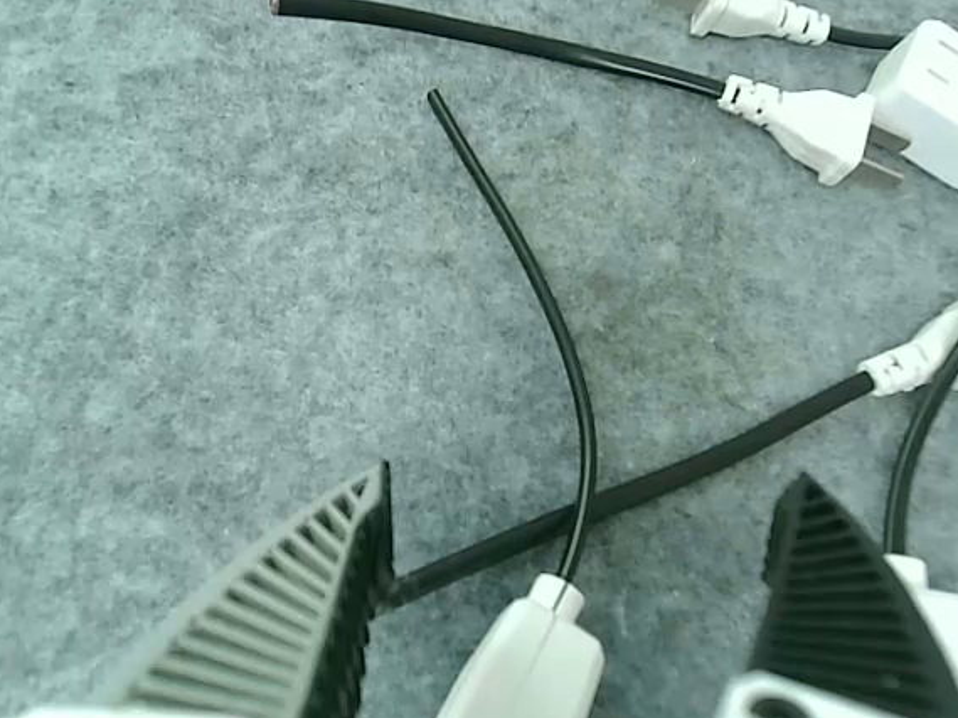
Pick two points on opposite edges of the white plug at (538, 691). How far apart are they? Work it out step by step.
Actual span ≈ 2.2 cm
Edge pixels: (472, 656), (587, 717)
Apparent span = √((587 - 472)² + (717 - 656)²) = 130 px
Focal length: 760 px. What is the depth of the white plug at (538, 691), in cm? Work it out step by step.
Distance = focal length · actual span / apparent span = 760 · 2.2 / 130 = 12.9 cm
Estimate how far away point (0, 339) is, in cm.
16.4
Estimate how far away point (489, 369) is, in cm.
17.8
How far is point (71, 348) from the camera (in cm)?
16.6
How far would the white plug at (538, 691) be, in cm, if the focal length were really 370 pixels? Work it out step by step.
Distance = focal length · actual span / apparent span = 370 · 2.2 / 130 = 6.3 cm
